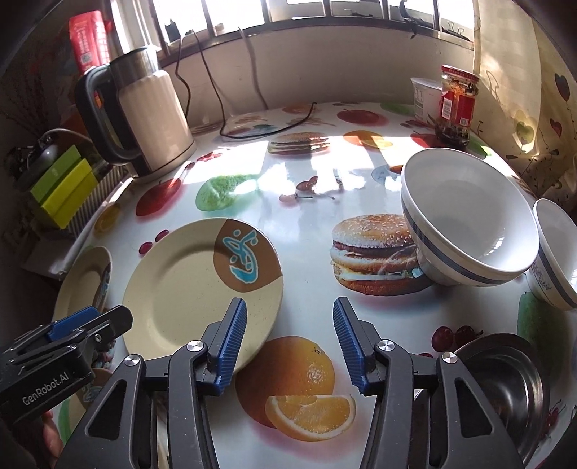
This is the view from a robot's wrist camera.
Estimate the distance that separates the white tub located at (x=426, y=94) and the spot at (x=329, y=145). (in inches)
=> 8.8 inches
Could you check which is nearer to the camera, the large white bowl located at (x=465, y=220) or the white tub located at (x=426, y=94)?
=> the large white bowl
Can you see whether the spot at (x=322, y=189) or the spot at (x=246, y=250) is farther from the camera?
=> the spot at (x=322, y=189)
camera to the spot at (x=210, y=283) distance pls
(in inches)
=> 6.5 inches
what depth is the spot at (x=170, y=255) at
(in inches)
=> 7.3 inches
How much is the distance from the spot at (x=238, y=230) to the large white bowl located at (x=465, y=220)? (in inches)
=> 7.5 inches
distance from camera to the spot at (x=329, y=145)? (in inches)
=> 11.3 inches
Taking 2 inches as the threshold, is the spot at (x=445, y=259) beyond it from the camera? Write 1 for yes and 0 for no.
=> 1
